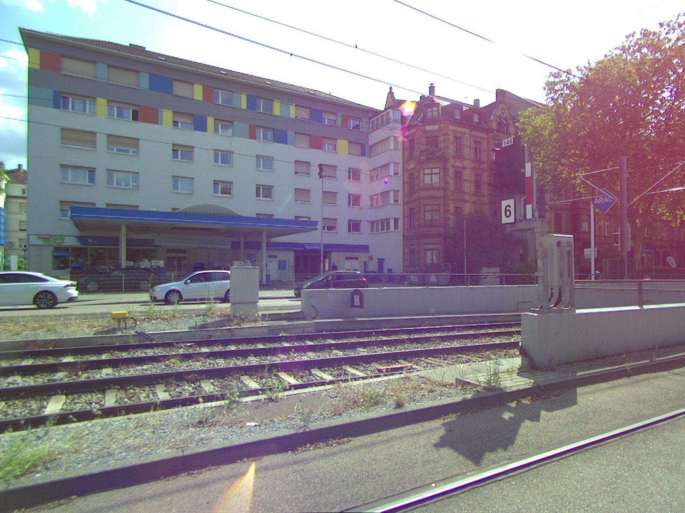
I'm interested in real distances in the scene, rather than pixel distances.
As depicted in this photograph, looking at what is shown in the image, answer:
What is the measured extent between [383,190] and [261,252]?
55.8 ft

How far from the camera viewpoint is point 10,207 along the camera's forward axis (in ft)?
240

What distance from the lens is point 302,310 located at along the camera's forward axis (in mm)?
12707

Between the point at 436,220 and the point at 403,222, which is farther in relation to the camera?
the point at 403,222

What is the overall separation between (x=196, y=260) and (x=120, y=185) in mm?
8668

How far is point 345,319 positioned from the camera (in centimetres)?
1250

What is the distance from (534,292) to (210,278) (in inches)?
565

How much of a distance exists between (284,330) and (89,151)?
3205 centimetres

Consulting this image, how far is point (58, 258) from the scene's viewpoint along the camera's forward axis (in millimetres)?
39007

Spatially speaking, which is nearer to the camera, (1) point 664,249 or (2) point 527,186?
(2) point 527,186

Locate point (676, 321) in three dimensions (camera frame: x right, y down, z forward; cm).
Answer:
(630, 118, 786)

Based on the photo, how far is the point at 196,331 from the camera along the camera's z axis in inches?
413

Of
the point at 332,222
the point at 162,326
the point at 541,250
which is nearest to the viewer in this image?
the point at 541,250

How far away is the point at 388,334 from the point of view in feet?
38.2

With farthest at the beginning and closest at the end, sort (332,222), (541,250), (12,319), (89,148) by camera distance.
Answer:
(332,222) > (89,148) > (12,319) > (541,250)

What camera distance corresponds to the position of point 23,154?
3358 cm

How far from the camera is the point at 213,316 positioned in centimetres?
1149

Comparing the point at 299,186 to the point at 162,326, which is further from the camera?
the point at 299,186

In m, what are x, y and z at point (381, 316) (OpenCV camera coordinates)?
(1.22, 1.81, 13.14)

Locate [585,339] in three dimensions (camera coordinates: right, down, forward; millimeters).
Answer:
(3705, 1216, 6381)

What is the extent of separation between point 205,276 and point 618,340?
16.5m

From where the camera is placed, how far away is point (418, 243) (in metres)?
41.3

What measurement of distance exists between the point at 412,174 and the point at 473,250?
11444mm
